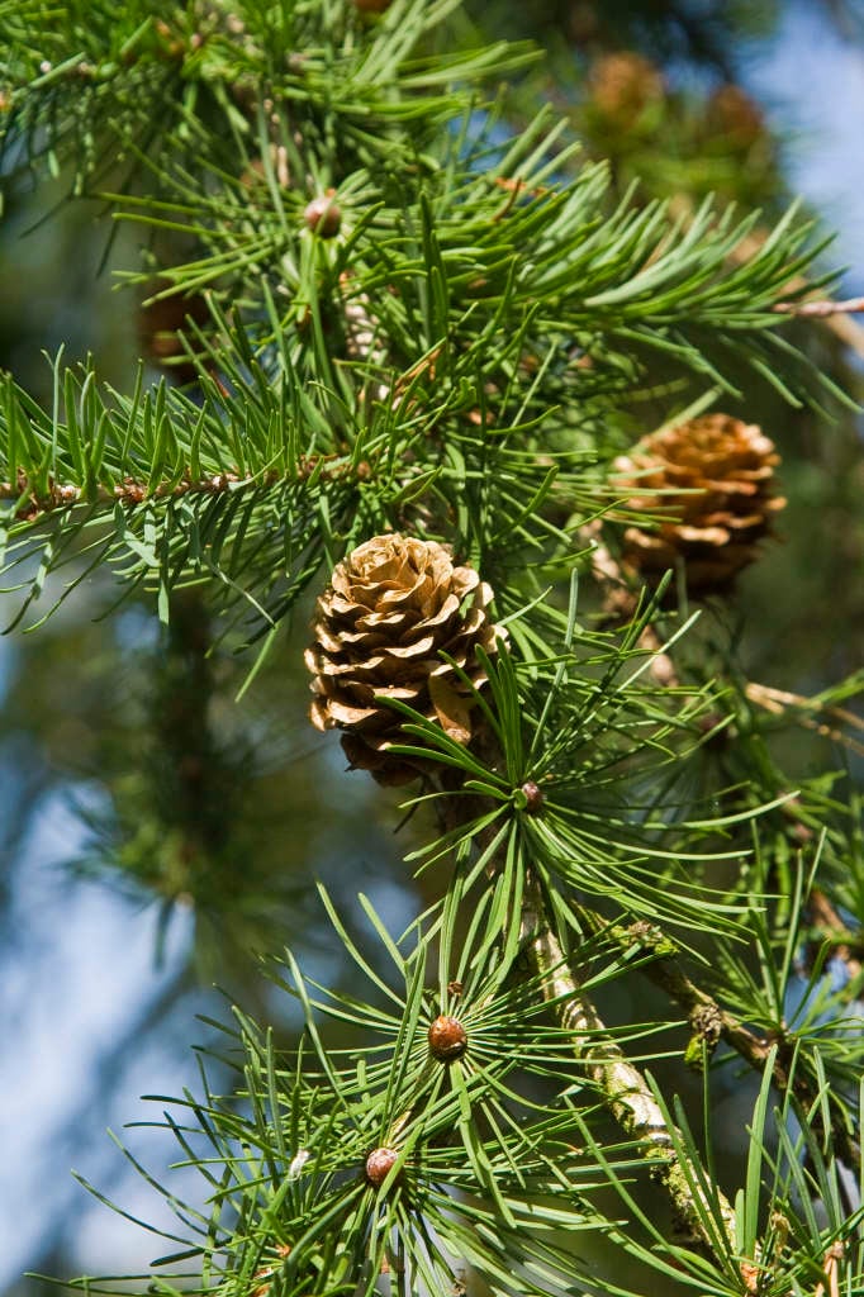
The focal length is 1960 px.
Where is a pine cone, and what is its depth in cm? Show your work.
Pixel: (397, 649)
Opposite edges: (366, 768), (423, 542)
Size in the image = √((423 - 366)² + (768 - 542)²) = 233 px
Physical size ≈ 3.1 cm
Distance = focal length × physical size / size in the image = 1960 × 3.1 / 233 = 26.1 cm
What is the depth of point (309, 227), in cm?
30.3
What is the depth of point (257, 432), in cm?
25.9
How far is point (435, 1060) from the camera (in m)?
0.250
